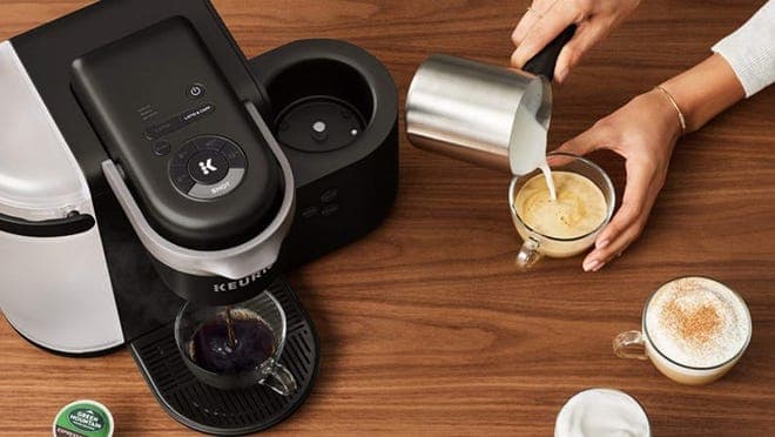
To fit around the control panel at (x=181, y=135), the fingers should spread 9 cm.
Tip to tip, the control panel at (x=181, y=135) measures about 17 cm.
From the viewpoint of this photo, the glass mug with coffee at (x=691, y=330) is 139 cm away.
